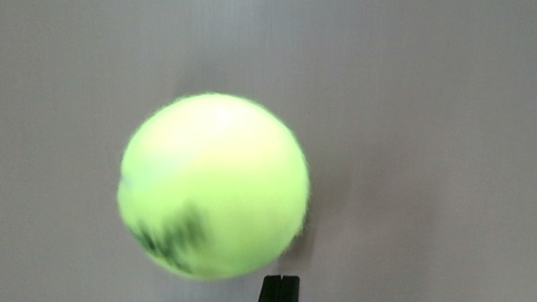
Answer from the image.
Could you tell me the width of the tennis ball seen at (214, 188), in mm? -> 63
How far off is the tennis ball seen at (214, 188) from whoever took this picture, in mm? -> 114
